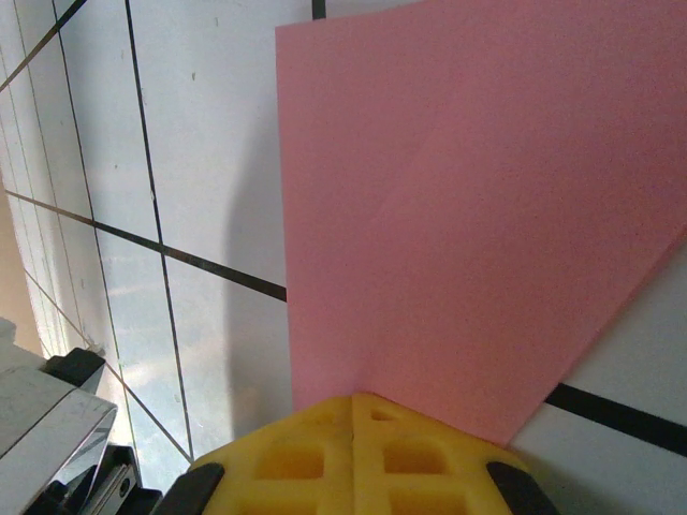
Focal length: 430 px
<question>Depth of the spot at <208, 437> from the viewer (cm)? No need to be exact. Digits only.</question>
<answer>17</answer>
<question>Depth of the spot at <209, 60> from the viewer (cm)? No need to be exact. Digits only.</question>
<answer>11</answer>
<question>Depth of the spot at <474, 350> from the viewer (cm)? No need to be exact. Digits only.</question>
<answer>7</answer>
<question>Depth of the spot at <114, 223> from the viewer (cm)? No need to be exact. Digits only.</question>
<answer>21</answer>
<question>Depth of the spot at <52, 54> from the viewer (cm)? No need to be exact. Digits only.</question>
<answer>23</answer>
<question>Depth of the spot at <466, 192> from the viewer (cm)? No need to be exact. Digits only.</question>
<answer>6</answer>
